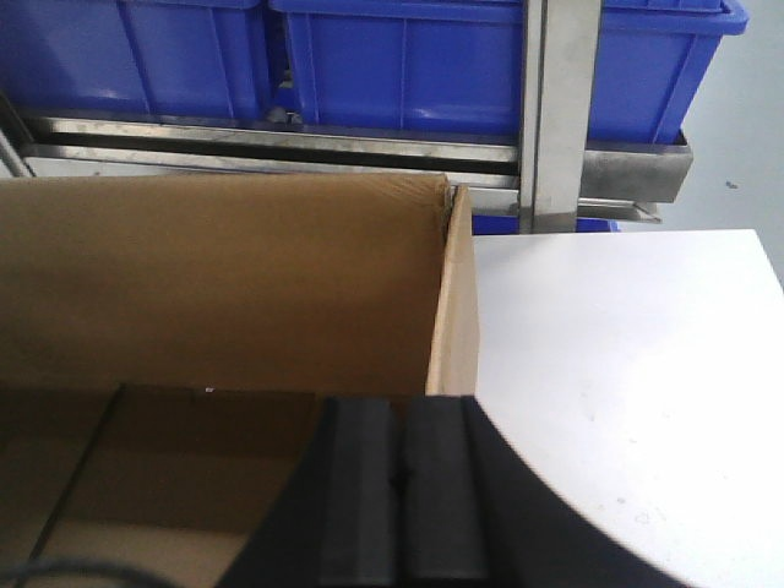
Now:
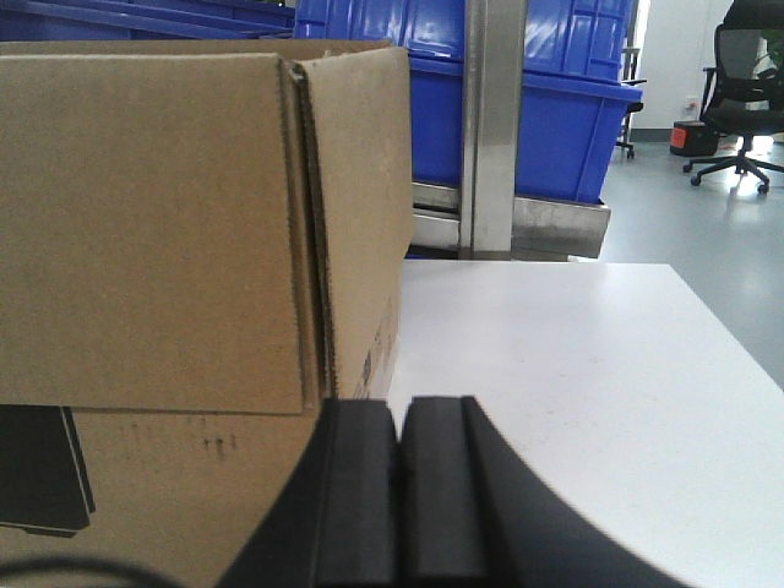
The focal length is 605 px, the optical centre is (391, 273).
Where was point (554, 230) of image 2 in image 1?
[626, 180]
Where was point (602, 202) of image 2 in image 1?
[685, 140]
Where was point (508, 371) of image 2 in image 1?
[581, 442]
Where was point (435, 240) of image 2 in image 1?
[492, 206]
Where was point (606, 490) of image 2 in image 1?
out of view
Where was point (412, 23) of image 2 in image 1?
out of view
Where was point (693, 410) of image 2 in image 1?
[769, 501]
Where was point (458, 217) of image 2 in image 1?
[518, 181]
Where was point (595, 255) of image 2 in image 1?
[673, 198]
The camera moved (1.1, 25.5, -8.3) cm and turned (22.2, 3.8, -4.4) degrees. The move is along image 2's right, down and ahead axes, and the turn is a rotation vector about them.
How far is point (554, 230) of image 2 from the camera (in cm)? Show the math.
Match in image 1: (626, 180)
Lens distortion: small
With the camera's turn undone = (626, 180) rotated by (-22.2, -3.8, 4.4) degrees = (582, 434)
Shift in y = 434 - 230 = 204 px
Pixels from centre = 434 - 273 = 161 px
Depth = (focal length * move down - pixels from centre * move ahead) / shift = (605 * 25.5 - 161 * (-8.3)) / 204 = (15427.5 - (-1336.3)) / 204 = 16763.8 / 204 = 82.2 cm
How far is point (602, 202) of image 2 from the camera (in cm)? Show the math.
Match in image 1: (685, 140)
Lens distortion: small
With the camera's turn undone = (685, 140) rotated by (-22.2, -3.8, 4.4) degrees = (636, 399)
Shift in y = 399 - 202 = 197 px
Pixels from centre = 399 - 273 = 126 px
Depth = (focal length * move down - pixels from centre * move ahead) / shift = (605 * 25.5 - 126 * (-8.3)) / 197 = (15427.5 - (-1045.8)) / 197 = 16473.3 / 197 = 83.6 cm
